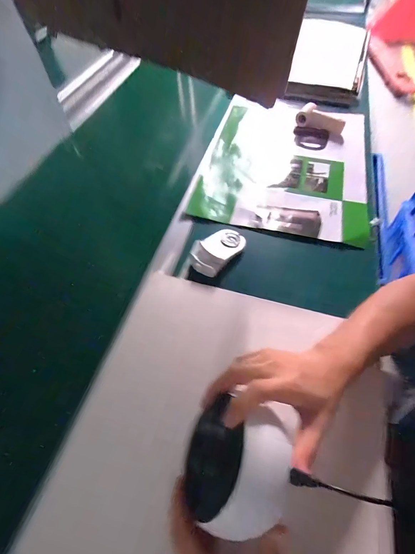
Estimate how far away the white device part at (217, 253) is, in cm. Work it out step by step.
Opposite edges: (194, 270), (235, 231)
Physical span ≈ 10.3 cm
Apparent span = √((235 - 194)² + (270 - 231)²) = 57 px
Focal length ≈ 270 px
Depth = focal length × physical span / apparent span = 270 × 10.3 / 57 = 48.8 cm
